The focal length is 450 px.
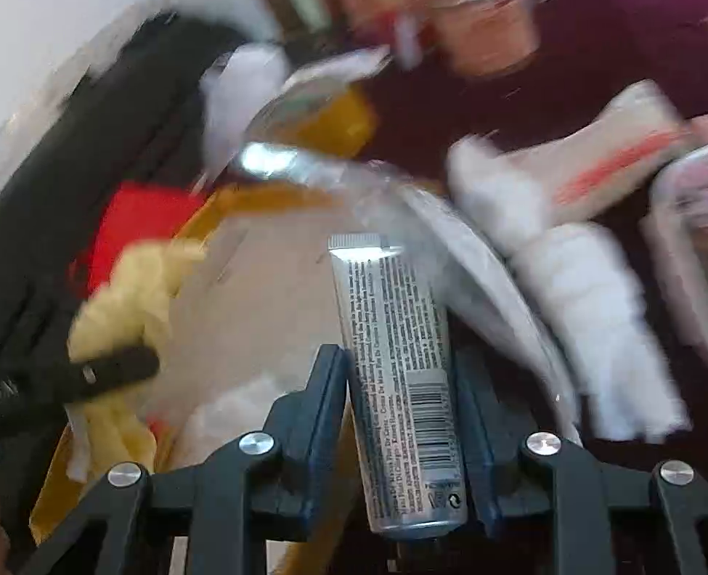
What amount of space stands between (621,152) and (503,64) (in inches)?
7.07

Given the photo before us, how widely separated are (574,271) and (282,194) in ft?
0.69

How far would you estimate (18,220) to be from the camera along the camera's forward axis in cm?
89.8

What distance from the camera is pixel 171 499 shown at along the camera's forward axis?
0.07 metres

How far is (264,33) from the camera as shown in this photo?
155.4 cm

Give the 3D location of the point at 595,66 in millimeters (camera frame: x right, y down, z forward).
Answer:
(198, -180, 296)

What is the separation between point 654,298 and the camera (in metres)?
0.18

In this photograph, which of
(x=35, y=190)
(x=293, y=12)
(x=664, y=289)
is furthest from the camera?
(x=293, y=12)

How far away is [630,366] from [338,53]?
50.2cm

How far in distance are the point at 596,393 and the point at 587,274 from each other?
0.05 metres

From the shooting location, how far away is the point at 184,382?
275 mm

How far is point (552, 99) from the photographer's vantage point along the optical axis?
296 millimetres

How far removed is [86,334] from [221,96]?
849 millimetres

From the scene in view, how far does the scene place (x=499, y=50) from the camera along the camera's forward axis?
0.33 m

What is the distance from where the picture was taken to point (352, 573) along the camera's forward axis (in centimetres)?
17.3

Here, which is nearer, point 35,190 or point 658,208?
point 658,208

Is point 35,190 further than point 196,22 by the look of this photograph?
No

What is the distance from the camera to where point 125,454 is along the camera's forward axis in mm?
178

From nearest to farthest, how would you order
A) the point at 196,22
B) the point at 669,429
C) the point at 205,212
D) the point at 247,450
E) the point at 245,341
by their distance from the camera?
1. the point at 247,450
2. the point at 669,429
3. the point at 245,341
4. the point at 205,212
5. the point at 196,22

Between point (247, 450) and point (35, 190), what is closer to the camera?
point (247, 450)

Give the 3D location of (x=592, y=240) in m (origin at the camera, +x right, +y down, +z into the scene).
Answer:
(0.095, -0.017, 0.160)

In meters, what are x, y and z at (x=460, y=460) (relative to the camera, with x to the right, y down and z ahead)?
(0.026, 0.044, 0.104)

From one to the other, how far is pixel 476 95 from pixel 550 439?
0.33 metres
